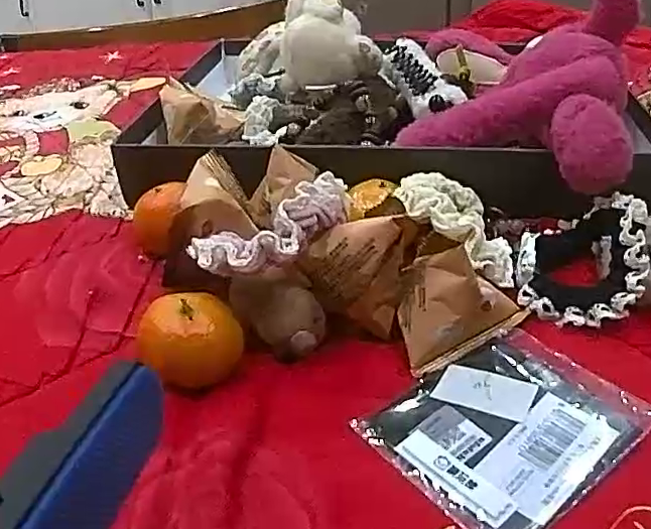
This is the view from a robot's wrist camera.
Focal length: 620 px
the surface at (465, 286) to the surface at (33, 5) straight line: 203.6 centimeters
spatial distance the surface at (201, 248) to the surface at (538, 82): 19.3 centimeters
camera range to the surface at (33, 5): 176.5 centimeters
range to the surface at (201, 248): 23.2 centimeters
